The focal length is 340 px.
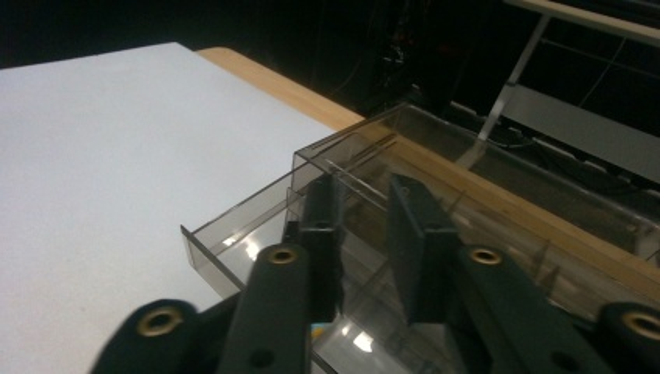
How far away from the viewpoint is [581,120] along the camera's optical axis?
1.42 metres

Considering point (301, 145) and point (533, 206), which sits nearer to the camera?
point (533, 206)

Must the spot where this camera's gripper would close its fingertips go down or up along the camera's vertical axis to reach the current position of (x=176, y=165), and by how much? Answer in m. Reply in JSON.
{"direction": "up", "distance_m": 0.027}

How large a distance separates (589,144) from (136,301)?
69.42 inches

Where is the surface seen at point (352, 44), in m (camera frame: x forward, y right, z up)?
(1.606, 0.110, 0.676)

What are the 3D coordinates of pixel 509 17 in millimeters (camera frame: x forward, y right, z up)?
(1387, 745, 696)

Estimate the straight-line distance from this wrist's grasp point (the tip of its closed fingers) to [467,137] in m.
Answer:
0.18

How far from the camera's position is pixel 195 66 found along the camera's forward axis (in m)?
0.51

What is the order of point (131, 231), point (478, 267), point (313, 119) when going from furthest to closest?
point (313, 119)
point (131, 231)
point (478, 267)

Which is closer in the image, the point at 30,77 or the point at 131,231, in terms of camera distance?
the point at 131,231

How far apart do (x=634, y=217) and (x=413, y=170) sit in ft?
0.48

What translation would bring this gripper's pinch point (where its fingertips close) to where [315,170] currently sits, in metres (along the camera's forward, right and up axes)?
(0.087, -0.017, 0.016)

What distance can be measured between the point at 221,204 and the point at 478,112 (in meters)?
1.58

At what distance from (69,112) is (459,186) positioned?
40.8 cm

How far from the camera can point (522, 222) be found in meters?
0.25

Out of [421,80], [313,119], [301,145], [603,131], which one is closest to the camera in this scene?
[301,145]

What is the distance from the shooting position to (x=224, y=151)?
0.36 meters

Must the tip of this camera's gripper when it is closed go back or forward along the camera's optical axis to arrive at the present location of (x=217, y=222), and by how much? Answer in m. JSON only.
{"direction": "forward", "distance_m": 0.052}

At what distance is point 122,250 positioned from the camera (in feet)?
0.82

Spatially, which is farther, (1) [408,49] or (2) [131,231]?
(1) [408,49]

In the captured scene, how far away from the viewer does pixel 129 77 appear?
450 mm

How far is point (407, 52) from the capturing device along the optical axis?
1.83 m

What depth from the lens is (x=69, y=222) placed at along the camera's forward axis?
0.26 m

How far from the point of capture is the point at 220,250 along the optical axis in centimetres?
17.7

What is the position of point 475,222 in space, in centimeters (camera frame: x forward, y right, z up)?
(26.0, 11.2, -2.7)

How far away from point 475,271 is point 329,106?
46.4 cm

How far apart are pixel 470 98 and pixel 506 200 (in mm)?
1516
